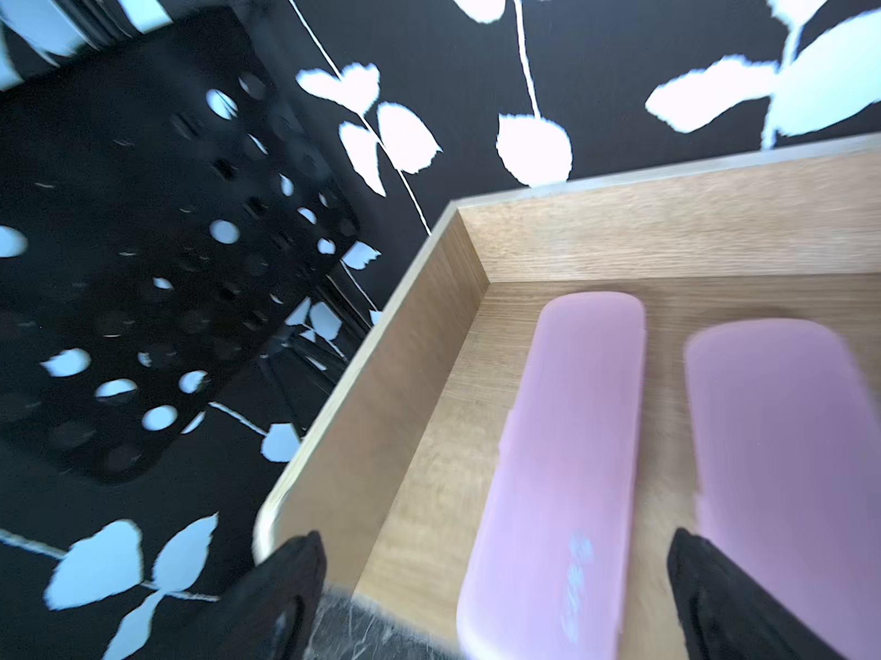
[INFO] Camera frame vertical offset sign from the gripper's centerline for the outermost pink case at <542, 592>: down
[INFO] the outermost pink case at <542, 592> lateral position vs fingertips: right by 0.025 m
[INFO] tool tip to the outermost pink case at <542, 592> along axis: 0.049 m
